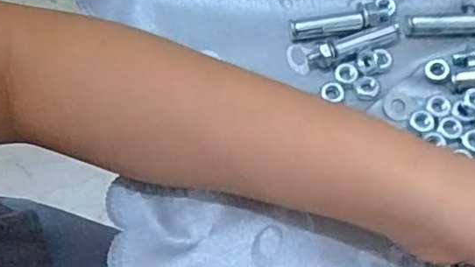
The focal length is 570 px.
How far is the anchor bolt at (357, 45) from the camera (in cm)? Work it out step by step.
Edges: (307, 61), (399, 28)
Actual size: about 5.5 cm
Apparent size = sqrt((399 - 307)^2 + (61 - 28)^2) = 98 px
Distance = focal length * actual size / apparent size = 570 * 5.5 / 98 = 32.0 cm
